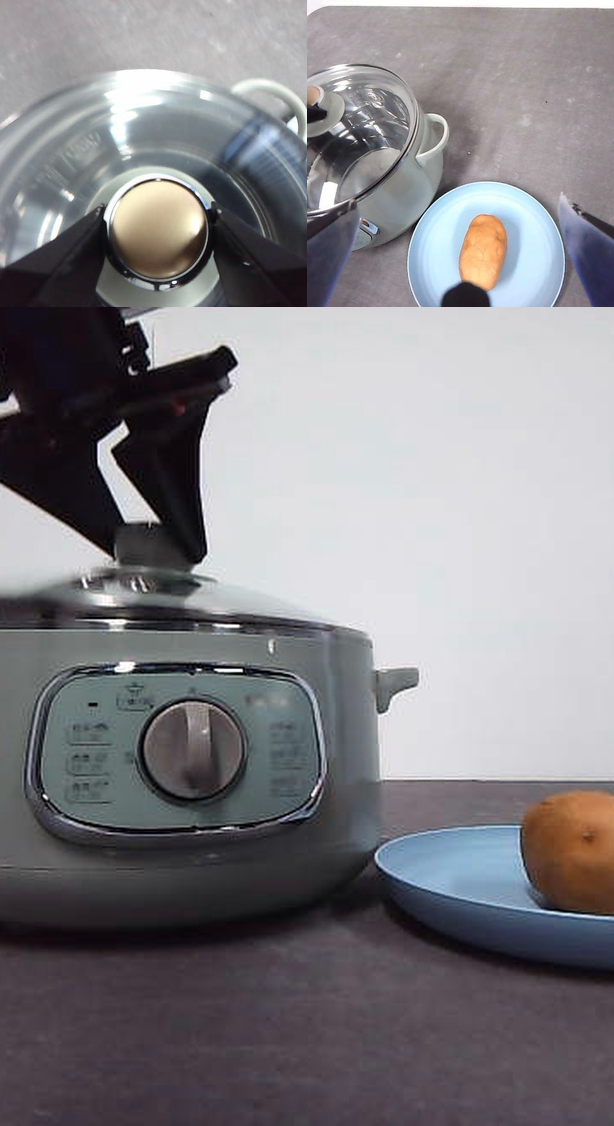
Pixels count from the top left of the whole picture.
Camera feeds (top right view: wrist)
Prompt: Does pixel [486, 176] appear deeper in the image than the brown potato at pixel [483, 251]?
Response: Yes

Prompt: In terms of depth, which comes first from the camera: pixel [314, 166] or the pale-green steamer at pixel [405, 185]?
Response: The pale-green steamer at pixel [405, 185]

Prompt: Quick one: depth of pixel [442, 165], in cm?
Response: 44.2 centimeters

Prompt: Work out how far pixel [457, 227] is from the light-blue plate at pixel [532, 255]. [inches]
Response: 4.3 inches

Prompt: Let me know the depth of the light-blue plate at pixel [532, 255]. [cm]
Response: 37.3 centimeters

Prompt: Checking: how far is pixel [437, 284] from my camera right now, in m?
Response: 0.375 meters

